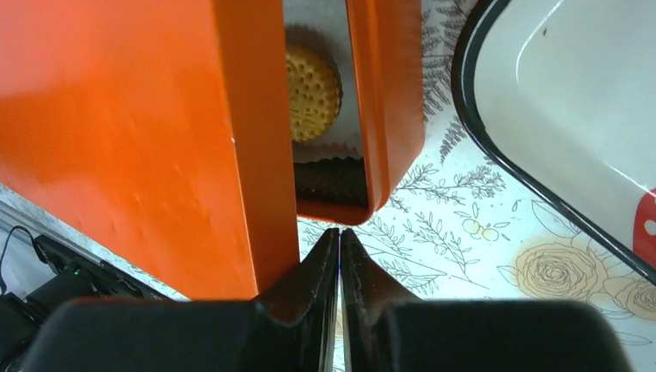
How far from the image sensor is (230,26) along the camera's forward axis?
3.06 inches

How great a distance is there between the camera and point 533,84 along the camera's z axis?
0.478ft

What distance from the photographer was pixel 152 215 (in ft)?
0.41

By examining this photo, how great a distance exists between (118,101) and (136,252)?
64mm

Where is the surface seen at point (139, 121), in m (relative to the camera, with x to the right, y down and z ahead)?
(-0.053, -0.018, 0.107)

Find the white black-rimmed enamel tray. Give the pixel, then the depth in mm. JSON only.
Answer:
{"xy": [594, 81], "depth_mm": 136}

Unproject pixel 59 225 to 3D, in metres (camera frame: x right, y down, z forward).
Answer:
(-0.340, 0.051, 0.481)

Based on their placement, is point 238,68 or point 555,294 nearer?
point 238,68

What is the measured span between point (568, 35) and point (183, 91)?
5.26 inches

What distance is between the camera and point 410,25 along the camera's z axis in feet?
0.48

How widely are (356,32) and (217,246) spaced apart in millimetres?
76

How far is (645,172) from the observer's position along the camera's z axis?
5.64 inches

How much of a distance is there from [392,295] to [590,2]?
0.12 metres

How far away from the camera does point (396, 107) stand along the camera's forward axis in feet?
0.47

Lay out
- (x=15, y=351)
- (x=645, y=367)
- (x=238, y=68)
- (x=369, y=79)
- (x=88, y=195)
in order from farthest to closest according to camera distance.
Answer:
(x=15, y=351) → (x=645, y=367) → (x=88, y=195) → (x=369, y=79) → (x=238, y=68)

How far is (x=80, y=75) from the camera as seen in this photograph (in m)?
0.12

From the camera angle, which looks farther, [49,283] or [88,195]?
[49,283]

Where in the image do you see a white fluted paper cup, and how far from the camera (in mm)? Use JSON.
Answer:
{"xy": [303, 11], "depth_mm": 177}

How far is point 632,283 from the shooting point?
6.66 inches
